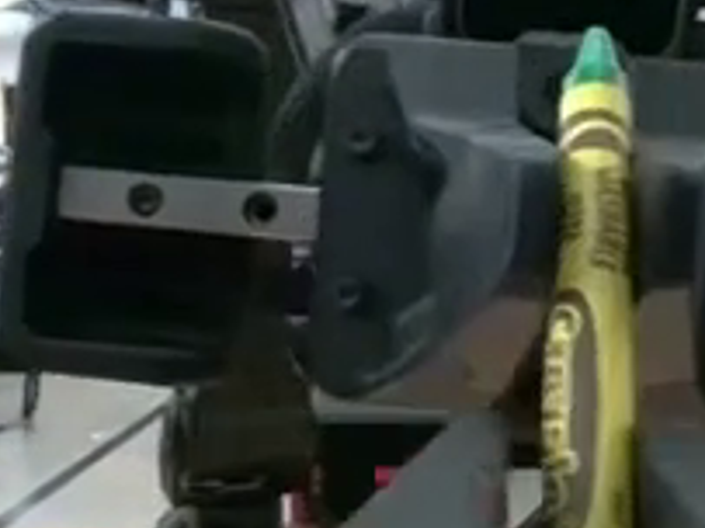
> Which is at a greater distance from the camera, point (71, 71) or point (703, 460)?
Point (71, 71) is further.
> What's the z-distance of point (595, 293) from the camera?
Approximately 111 mm.
> What distance is point (154, 126) from the camera at?
Approximately 204 mm.
> What's the range from the camera to point (230, 67)?
About 196 mm from the camera.
> Is it point (95, 501) or point (619, 383) that's farther from the camera?
Point (95, 501) is further.
